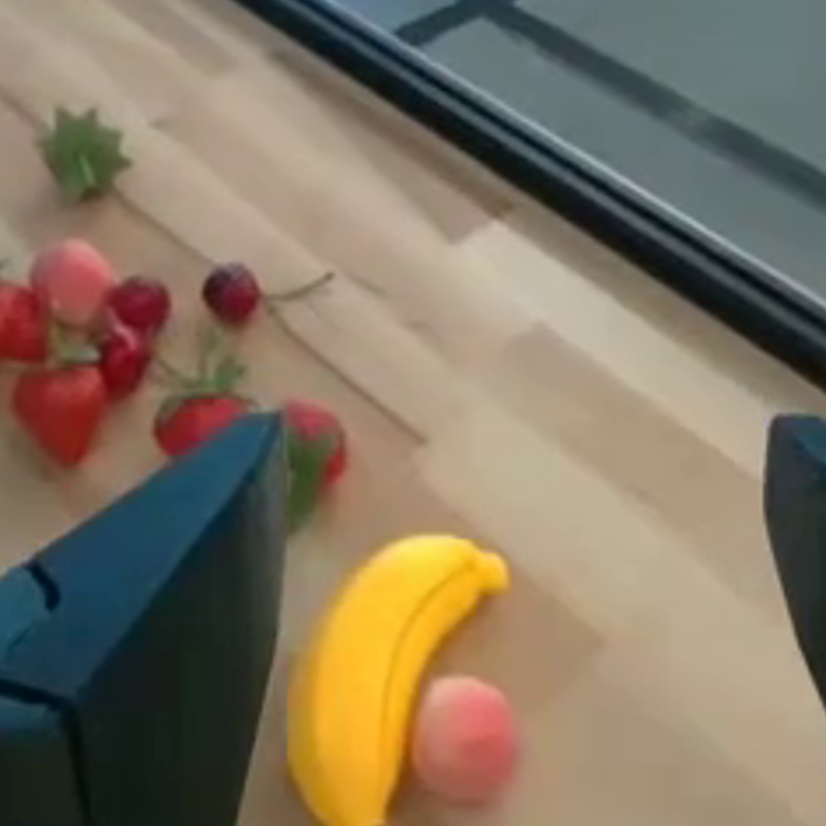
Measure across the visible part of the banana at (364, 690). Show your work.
Real span ≈ 8.7 cm
Opposite edges: (304, 807), (444, 536)
Span in pixels = sqrt((444 - 304)^2 + (807 - 536)^2) = 305 px
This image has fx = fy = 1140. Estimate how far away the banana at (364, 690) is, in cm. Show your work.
Depth = focal length * real span / span in pixels = 1140 * 8.7 / 305 = 32.5 cm
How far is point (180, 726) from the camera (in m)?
0.07
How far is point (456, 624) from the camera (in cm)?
36.1
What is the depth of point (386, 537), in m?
0.38
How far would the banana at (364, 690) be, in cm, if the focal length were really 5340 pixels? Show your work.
Depth = focal length * real span / span in pixels = 5340 * 8.7 / 305 = 152.3 cm
